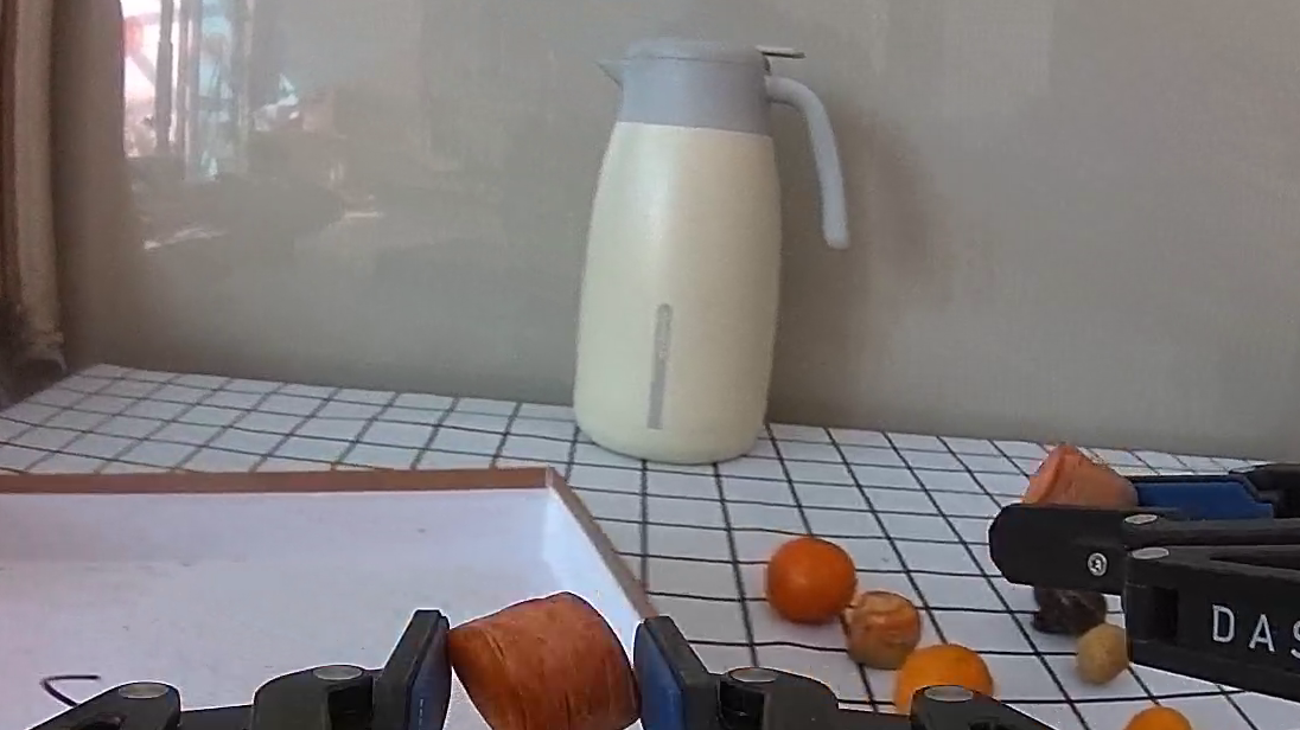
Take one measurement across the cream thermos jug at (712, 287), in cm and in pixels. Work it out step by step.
True size ≈ 26.8 cm
Edge pixels: (696, 463), (735, 45)
Apparent size = √((735 − 696)² + (463 − 45)²) = 420 px
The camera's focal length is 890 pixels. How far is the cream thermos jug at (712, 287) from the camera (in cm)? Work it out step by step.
Depth = focal length × true size ÷ apparent size = 890 × 26.8 ÷ 420 = 56.8 cm
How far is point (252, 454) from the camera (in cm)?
54.7
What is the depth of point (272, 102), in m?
0.67
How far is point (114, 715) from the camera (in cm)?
8.7
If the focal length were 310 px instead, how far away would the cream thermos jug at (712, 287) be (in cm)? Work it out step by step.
Depth = focal length × true size ÷ apparent size = 310 × 26.8 ÷ 420 = 19.8 cm
